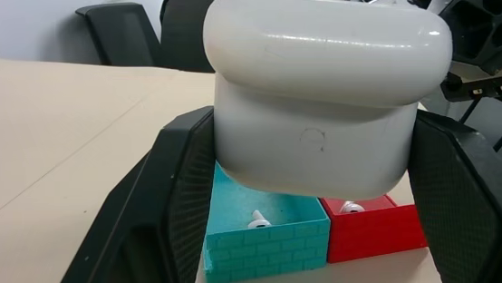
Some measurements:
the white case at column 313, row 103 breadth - 0.049 meters
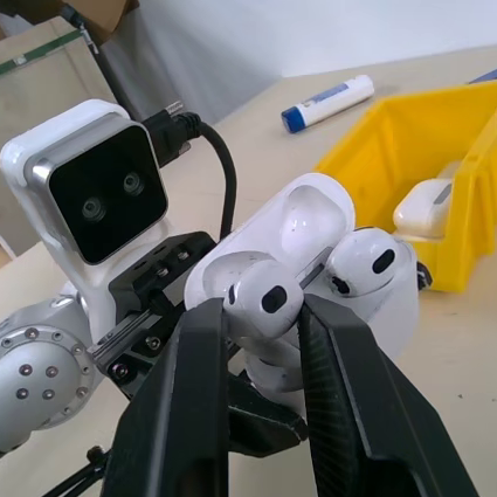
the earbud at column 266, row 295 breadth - 0.017 meters
